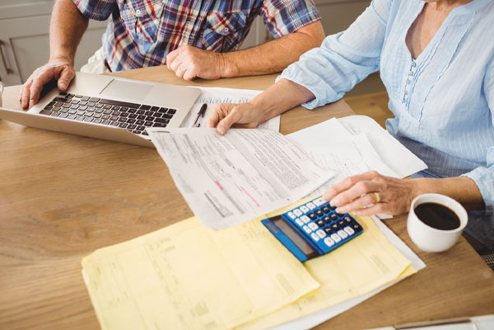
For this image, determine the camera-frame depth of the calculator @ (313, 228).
approximately 88.8 centimetres
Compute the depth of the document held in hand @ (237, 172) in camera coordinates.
approximately 98.1 centimetres
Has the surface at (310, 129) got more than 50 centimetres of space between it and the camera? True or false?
true
